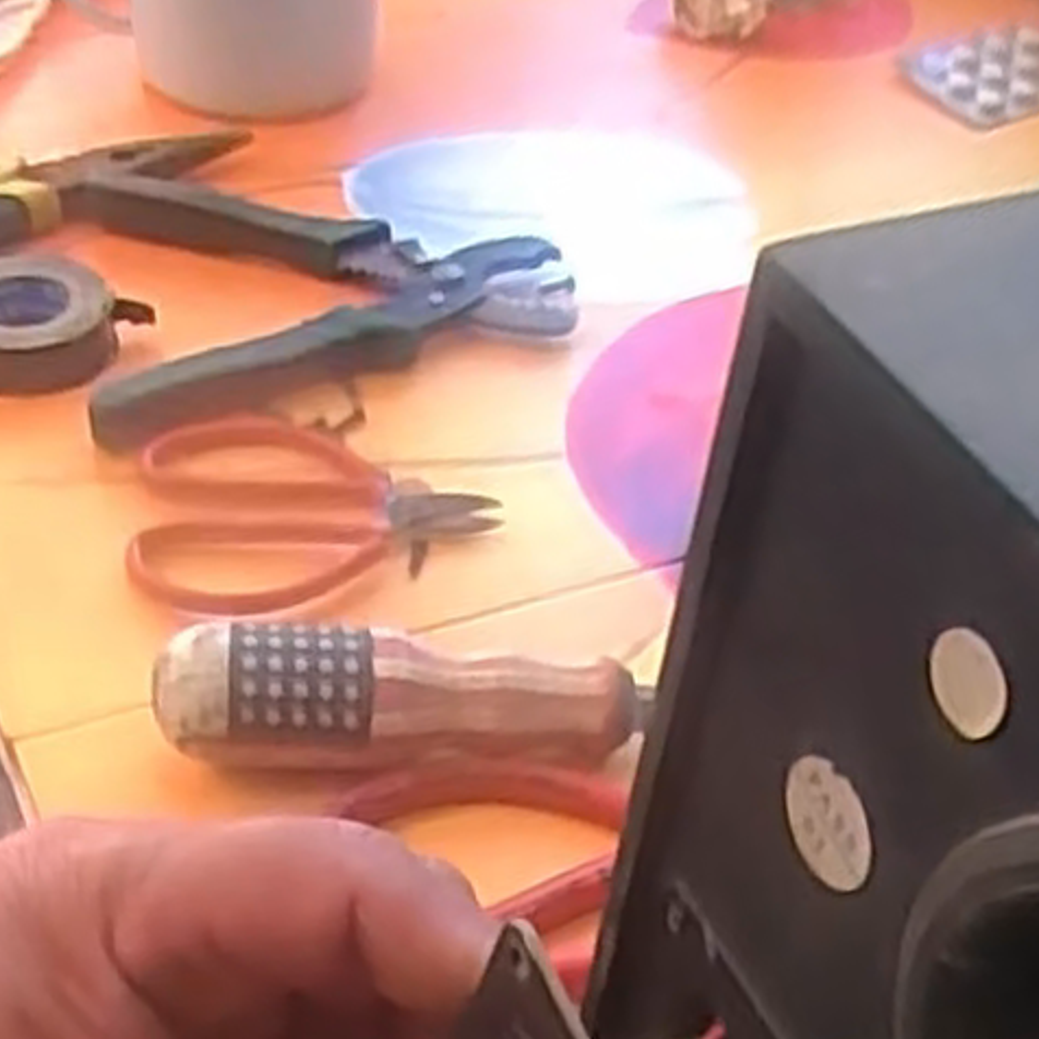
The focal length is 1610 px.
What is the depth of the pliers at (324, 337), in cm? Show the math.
Edge pixels: (92, 431), (560, 258)
Real span across the line of sight ≈ 17.2 cm
Span in the image = sqrt((560 - 92)^2 + (431 - 258)^2) = 499 px
Depth = focal length * real span / span in the image = 1610 * 17.2 / 499 = 55.5 cm
